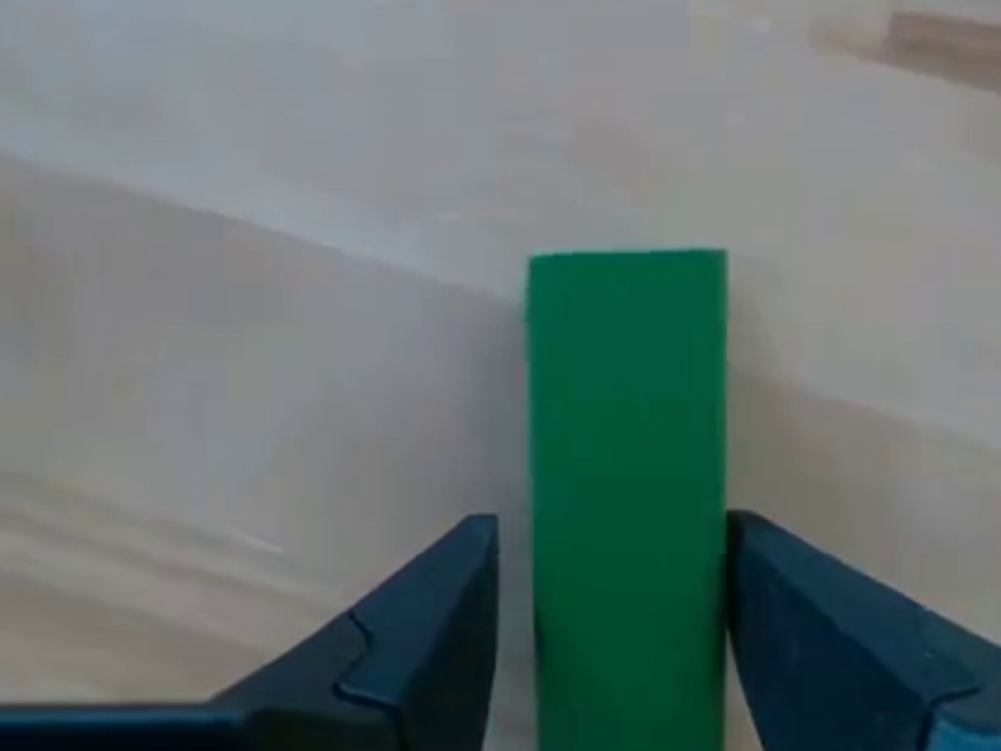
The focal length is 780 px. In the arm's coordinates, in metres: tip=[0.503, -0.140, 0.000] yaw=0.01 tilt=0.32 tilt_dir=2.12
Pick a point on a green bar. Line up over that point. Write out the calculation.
Green bar: at (626, 528)
Where the gripper would land: (626, 542)
Gap right in the image ≈ 0.001 m
Gap up in the image ≈ 0.006 m
Image right, in the arm's axes = (cos(yaw), sin(yaw)) = (cos(0.01), sin(0.01)) = (1.000, 0.010)
Image up, in the arm's axes = (-sin(yaw), cos(yaw)) = (-0.010, 1.000)
Move = gap right × image right + gap up × image up = 0.001 × (1.000, 0.010) + 0.006 × (-0.010, 1.000) = (0.001, 0.006) m
Goal = tip + move = (0.503, -0.140) + (0.001, 0.006) = (0.504, -0.134) m
Length of the move = √(0.001² + 0.006²) = 0.006 m
Lined up to begin with (within 0.02 m)? 0.006 < 0.02, so yes
